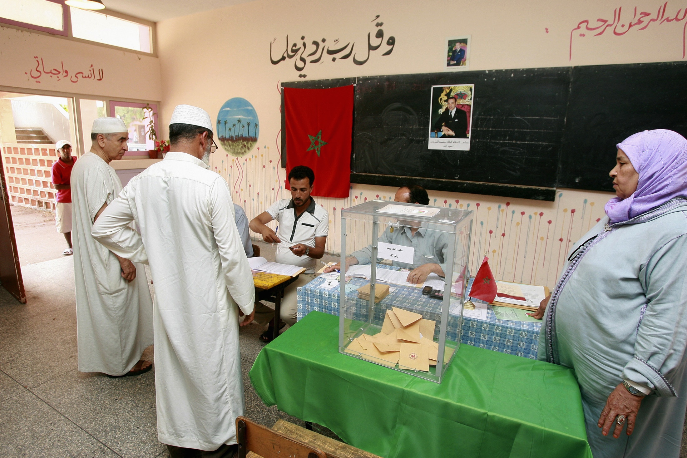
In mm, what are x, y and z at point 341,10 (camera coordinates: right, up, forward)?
(-27, 2514, 4277)

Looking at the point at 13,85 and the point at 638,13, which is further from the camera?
the point at 13,85

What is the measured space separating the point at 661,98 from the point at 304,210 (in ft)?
9.83

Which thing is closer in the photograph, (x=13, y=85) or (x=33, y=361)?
(x=33, y=361)

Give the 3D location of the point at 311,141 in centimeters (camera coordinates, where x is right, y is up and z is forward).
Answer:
(-41, 111, 471)

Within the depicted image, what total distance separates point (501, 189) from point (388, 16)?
2.20 m

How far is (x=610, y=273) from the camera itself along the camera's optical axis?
1.24m

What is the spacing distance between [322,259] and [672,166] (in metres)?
3.34

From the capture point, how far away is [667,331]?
1.13 meters

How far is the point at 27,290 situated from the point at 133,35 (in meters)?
4.19

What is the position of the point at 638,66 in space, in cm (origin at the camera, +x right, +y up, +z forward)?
(239, 132, 302)

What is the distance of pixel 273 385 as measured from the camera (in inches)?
60.8

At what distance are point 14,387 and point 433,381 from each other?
102 inches

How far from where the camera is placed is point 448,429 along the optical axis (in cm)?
119

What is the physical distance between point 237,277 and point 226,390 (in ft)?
1.72

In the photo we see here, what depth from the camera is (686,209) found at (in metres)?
1.16

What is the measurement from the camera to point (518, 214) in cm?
371

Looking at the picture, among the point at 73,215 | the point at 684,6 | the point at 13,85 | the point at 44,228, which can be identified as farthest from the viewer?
the point at 44,228

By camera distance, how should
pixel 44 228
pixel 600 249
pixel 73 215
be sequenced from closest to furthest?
pixel 600 249, pixel 73 215, pixel 44 228

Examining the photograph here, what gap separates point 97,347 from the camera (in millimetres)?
2311

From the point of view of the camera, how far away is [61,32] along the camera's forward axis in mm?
4883

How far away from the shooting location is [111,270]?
2.20 m

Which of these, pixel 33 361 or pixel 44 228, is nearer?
pixel 33 361
